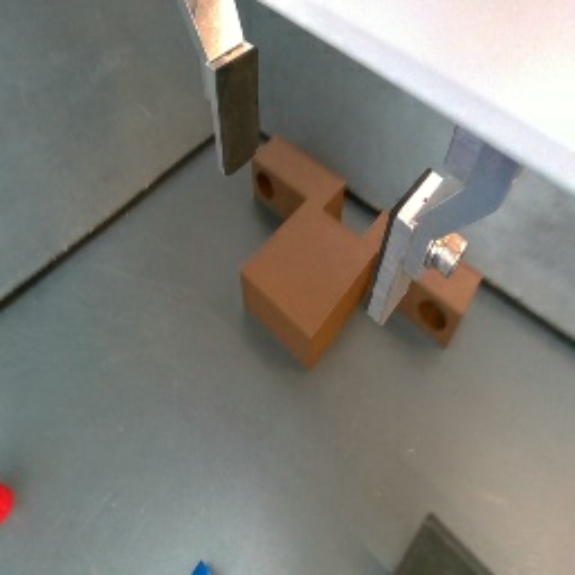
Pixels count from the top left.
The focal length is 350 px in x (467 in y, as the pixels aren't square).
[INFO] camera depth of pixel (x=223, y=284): 26.0 centimeters
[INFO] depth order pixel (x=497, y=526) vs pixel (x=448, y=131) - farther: pixel (x=448, y=131)
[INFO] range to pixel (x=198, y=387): 22.0 centimeters
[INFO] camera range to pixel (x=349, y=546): 17.7 centimeters
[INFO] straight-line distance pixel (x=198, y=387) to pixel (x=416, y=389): 13.6 centimeters
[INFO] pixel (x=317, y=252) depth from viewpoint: 23.4 centimeters
